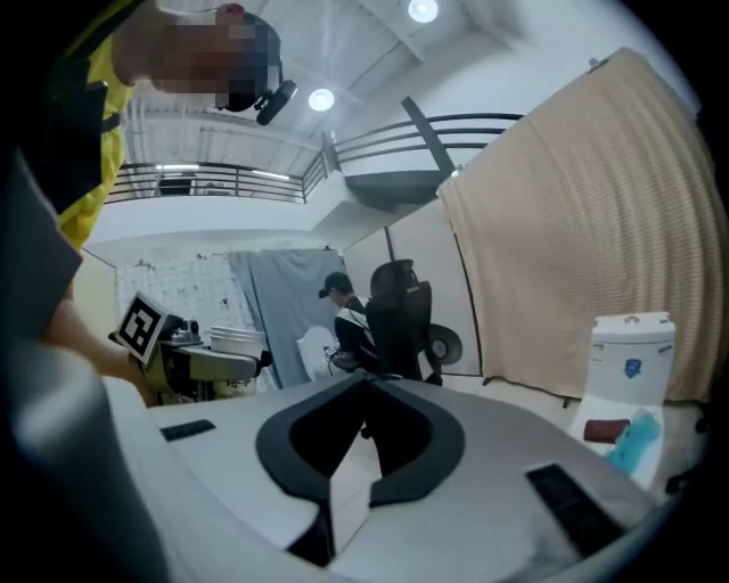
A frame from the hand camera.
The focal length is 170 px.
<question>Quick one: depth of pixel (286, 174), in m? Round it. Number only.</question>
<answer>3.0</answer>
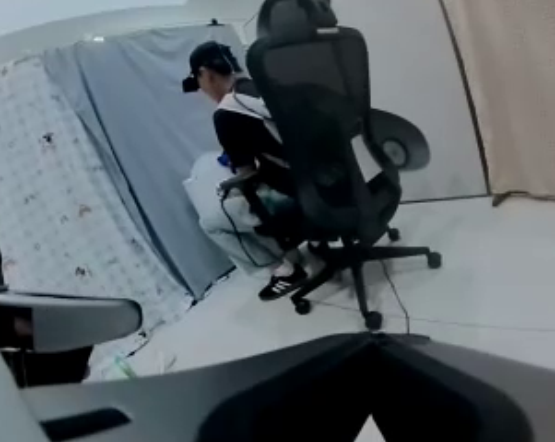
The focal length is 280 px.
<question>Quick one: depth of pixel (509, 214), in m? Round it. Number only.</question>
<answer>1.0</answer>
